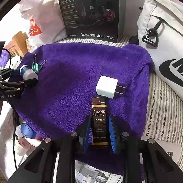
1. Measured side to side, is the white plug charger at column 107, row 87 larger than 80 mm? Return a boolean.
False
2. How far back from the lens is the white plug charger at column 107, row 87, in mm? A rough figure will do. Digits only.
126
